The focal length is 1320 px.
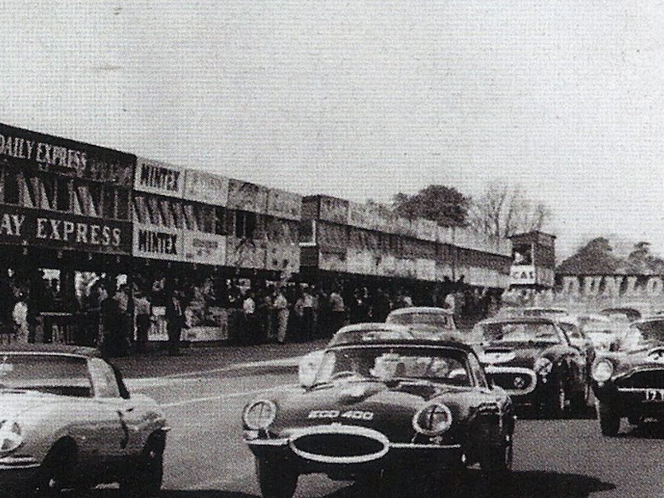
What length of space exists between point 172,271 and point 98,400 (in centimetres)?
2878

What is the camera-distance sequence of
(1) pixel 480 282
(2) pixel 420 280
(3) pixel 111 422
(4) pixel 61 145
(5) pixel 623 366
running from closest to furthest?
(3) pixel 111 422 → (5) pixel 623 366 → (4) pixel 61 145 → (2) pixel 420 280 → (1) pixel 480 282

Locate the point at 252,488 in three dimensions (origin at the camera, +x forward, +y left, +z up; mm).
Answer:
(10453, 630, -1897)

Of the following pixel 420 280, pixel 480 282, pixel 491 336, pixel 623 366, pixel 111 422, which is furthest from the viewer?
pixel 480 282

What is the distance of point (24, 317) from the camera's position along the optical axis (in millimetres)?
25978

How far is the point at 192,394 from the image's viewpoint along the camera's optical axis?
20.8m

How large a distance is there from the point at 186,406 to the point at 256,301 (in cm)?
1969

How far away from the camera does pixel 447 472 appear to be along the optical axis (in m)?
9.36

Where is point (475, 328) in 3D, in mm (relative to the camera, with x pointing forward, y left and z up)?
(19151, -2071, -1139)

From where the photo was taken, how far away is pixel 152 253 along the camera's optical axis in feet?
116

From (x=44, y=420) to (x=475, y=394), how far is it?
3420mm

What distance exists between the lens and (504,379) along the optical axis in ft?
55.5

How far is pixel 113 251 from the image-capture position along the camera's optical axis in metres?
33.2

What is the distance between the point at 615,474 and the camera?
11572 mm

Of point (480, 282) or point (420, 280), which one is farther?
point (480, 282)

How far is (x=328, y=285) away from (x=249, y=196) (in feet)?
34.6

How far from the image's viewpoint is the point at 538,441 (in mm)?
14426

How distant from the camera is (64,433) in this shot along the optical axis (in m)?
8.34

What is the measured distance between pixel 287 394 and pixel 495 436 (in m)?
1.66

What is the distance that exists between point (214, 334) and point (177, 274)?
3.36m

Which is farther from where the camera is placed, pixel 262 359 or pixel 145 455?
pixel 262 359

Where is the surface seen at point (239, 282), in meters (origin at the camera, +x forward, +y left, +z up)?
(44.18, 3.09, -1.11)

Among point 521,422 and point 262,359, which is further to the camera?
point 262,359
